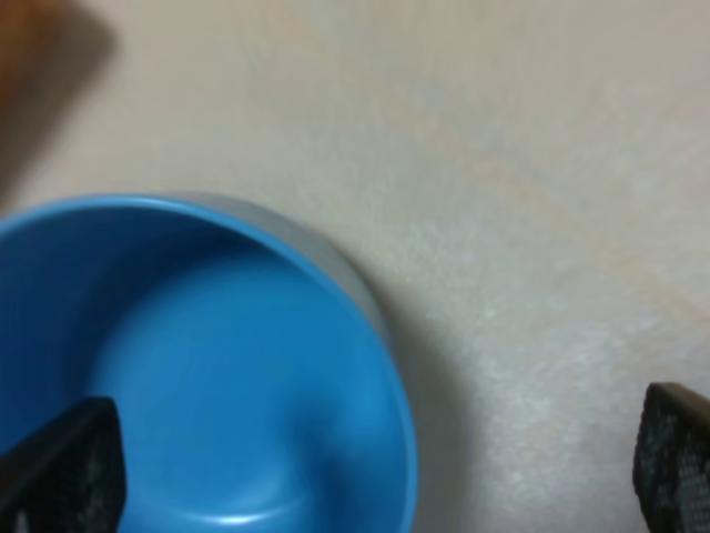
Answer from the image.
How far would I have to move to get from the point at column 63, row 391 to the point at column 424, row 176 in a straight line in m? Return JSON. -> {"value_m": 0.114}
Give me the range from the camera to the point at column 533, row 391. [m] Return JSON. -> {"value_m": 0.189}
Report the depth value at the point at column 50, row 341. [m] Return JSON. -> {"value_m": 0.176}
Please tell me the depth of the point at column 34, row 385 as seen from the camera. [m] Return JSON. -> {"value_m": 0.177}
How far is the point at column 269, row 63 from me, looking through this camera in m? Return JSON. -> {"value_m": 0.178}
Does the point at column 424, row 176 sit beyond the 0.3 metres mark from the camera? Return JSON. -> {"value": false}
